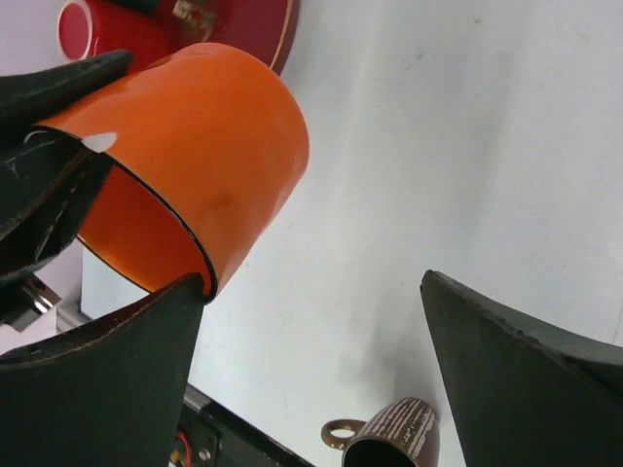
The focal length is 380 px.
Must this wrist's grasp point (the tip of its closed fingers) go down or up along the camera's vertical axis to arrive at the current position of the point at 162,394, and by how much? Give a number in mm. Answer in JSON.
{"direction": "down", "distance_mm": 29}

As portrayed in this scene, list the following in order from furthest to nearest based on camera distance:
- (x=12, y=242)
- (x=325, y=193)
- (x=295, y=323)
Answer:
(x=295, y=323), (x=325, y=193), (x=12, y=242)

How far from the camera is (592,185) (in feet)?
0.85

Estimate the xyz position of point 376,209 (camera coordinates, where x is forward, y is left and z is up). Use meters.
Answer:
(0.344, -0.054, 0.024)

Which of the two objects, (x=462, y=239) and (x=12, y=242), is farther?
(x=462, y=239)

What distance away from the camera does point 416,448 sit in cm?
27.3

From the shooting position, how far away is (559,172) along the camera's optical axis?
268mm

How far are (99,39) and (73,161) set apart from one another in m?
0.35

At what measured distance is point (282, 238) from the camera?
0.40 m

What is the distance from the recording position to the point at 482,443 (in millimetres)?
98

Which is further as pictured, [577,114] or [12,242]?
[577,114]

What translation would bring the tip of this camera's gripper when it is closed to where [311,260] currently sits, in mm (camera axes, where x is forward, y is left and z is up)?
(237, 3, -8)

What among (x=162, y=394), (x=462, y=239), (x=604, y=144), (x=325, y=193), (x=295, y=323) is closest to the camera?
(x=162, y=394)

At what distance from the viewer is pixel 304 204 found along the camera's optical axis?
0.38 m

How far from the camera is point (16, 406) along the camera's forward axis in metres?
0.06

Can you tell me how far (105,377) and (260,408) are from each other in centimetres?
41.0

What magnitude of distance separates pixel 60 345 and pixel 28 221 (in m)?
0.08

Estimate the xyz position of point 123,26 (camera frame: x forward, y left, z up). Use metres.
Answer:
(0.408, 0.209, 0.227)

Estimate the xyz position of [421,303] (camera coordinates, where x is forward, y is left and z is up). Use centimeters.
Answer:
(33.3, -9.2, -5.9)

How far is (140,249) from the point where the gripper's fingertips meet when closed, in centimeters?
8.5

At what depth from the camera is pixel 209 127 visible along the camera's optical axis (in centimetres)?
12.9

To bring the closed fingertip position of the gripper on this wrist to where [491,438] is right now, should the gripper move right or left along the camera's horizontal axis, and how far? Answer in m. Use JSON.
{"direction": "right", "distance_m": 0.044}

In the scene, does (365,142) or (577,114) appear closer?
(577,114)

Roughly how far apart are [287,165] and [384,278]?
0.701 ft

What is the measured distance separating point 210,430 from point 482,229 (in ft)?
1.36

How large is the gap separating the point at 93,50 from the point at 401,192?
0.35 m

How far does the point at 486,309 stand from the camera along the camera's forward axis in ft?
0.33
